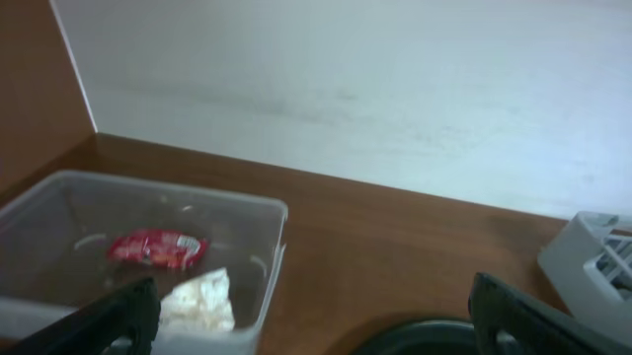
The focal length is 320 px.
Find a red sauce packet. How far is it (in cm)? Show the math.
Pixel: (154, 247)
Endpoints: (114, 241), (202, 253)
Apparent size = √((202 − 114)² + (253 − 241)²) = 89 px
Physical size ≈ 11.6 cm
Distance from the camera = focal length × physical size ÷ apparent size = 320 × 11.6 ÷ 89 = 41.7 cm
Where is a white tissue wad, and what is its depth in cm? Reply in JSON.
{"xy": [196, 309], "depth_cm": 36.3}
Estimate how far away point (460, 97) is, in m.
0.524
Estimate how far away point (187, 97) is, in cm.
61.5
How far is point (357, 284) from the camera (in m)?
0.452
